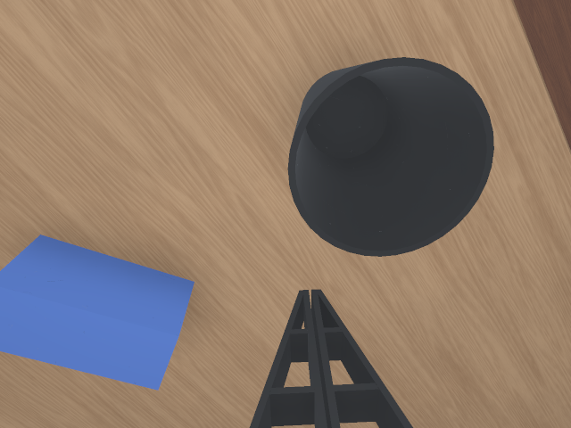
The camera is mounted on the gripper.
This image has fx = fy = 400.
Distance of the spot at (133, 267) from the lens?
29.6 cm, roughly.
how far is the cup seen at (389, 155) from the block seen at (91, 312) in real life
I get 20.5 cm.
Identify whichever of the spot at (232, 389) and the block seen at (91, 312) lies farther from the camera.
The more distant is the spot at (232, 389).
